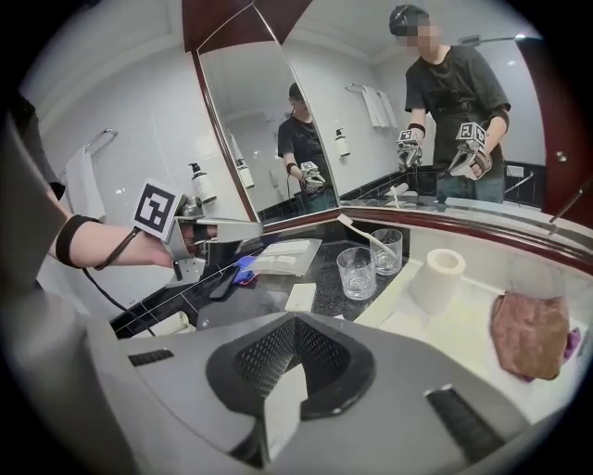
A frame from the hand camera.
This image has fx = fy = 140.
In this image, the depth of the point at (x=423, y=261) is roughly 10.9 inches.
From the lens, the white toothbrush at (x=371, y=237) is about 12.0 inches away.
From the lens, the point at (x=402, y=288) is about 10.1 inches away.
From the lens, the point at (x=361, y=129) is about 31.8 inches away.
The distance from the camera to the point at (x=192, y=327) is 20.6 inches.
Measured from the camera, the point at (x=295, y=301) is 13.0 inches away.
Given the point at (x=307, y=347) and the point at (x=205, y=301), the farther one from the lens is the point at (x=205, y=301).
